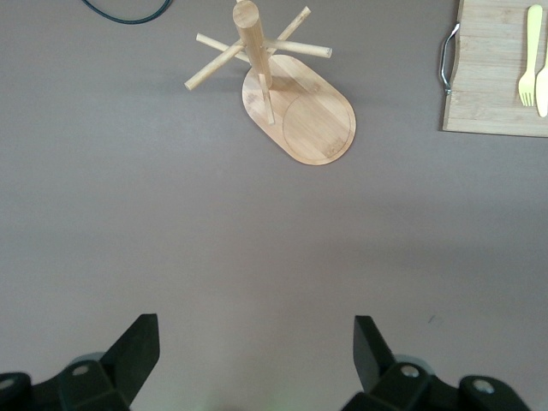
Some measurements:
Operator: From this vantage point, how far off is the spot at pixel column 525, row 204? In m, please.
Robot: 0.606 metres
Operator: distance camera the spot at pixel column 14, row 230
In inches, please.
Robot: 25.0 inches
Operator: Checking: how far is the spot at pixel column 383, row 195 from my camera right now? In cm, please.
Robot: 61.0 centimetres
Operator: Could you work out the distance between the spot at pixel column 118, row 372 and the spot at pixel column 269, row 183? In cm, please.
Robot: 50.9 centimetres
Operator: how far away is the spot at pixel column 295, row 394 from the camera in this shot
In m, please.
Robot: 0.675 metres
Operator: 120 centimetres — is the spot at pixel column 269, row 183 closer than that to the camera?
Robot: yes
